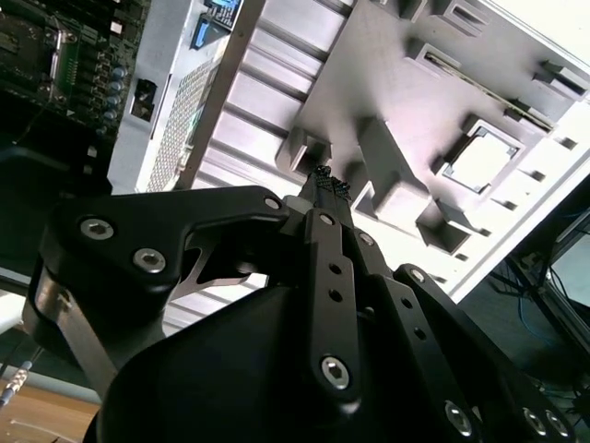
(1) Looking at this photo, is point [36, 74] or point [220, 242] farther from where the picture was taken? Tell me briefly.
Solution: The farther one is point [36, 74].
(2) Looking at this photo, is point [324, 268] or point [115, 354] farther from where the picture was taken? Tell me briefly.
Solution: The farther one is point [324, 268].
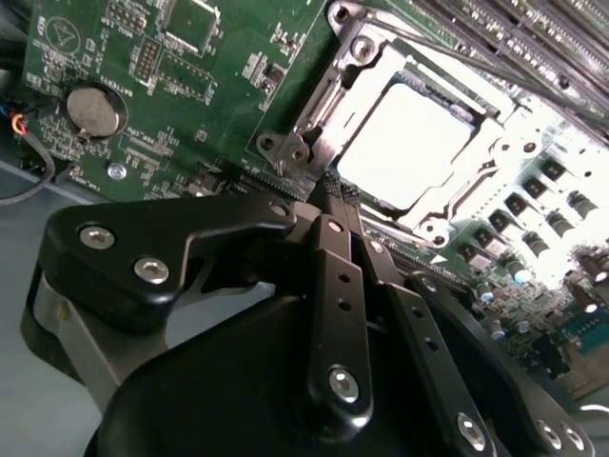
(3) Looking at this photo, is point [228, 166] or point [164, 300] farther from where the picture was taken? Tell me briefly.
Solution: The farther one is point [228, 166].
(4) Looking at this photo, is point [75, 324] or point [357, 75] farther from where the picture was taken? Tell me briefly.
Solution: The farther one is point [357, 75].
